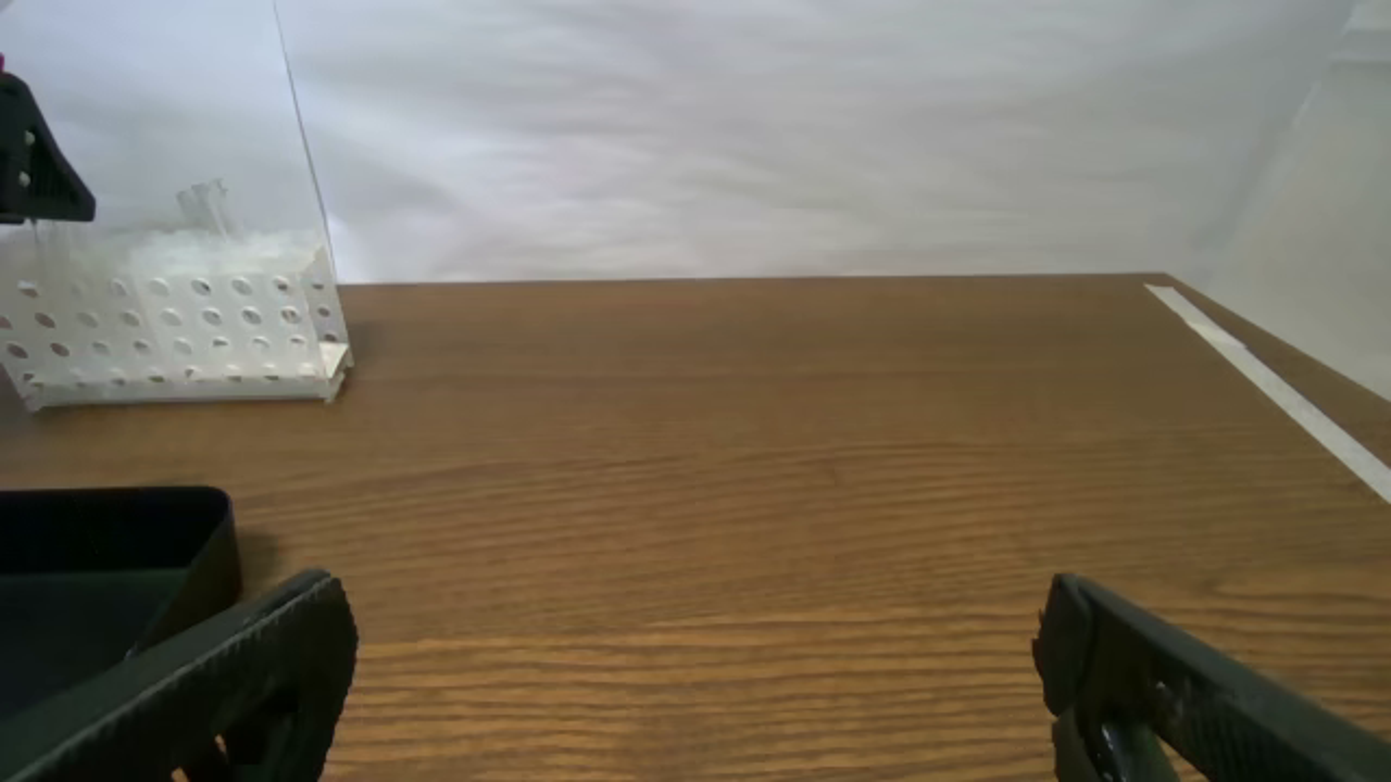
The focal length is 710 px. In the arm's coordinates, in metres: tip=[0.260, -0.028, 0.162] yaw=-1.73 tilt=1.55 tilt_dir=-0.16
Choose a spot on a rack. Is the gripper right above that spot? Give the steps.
Rack: pixel (177, 326)
Spot straight below the gripper: below the image
Error right in the image ≈ -0.308 m
Error up in the image ≈ 0.308 m
Image right, in the arm's axes = (cos(yaw), sin(yaw)) = (cos(-1.73), sin(-1.73)) = (-0.159, -0.987)
Image up, in the arm's axes = (-sin(yaw), cos(yaw)) = (0.987, -0.159)
Move = error right · image right + error up · image up = -0.308 · (-0.159, -0.987) + 0.308 · (0.987, -0.159) = (0.353, 0.255) m
Target = tip + move = (0.260, -0.028) + (0.353, 0.255) = (0.613, 0.227) m
Length of the move = √(0.353² + 0.255²) = 0.435 m
Lined up (within 0.02 m)? 0.435 ≥ 0.02, so no
